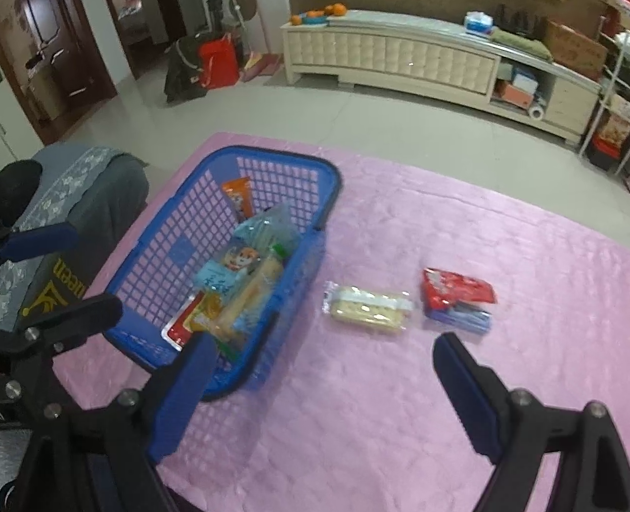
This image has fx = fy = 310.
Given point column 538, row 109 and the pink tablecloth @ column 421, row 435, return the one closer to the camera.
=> the pink tablecloth @ column 421, row 435
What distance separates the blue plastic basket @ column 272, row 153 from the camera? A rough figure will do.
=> ~33 cm
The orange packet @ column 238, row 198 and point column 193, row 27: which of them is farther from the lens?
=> point column 193, row 27
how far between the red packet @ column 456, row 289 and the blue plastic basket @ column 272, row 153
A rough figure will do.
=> ~26 cm
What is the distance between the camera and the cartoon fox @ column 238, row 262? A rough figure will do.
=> ~34 cm
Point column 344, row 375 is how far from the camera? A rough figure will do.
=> ~31 cm
